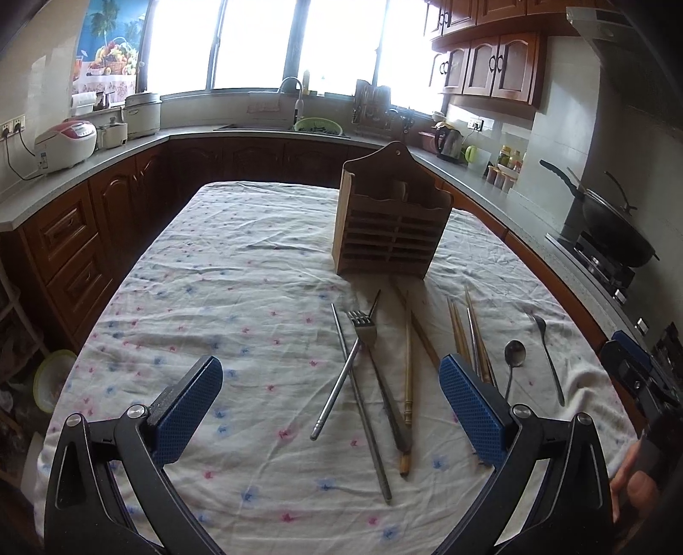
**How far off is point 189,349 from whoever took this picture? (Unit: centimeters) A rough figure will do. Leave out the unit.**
23

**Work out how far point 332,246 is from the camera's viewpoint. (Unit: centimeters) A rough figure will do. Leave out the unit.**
43

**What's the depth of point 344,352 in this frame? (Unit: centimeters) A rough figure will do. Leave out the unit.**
26

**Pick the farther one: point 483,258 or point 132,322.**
point 483,258

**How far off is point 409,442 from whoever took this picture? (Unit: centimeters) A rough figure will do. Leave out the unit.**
19

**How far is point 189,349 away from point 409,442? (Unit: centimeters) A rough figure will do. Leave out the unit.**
22

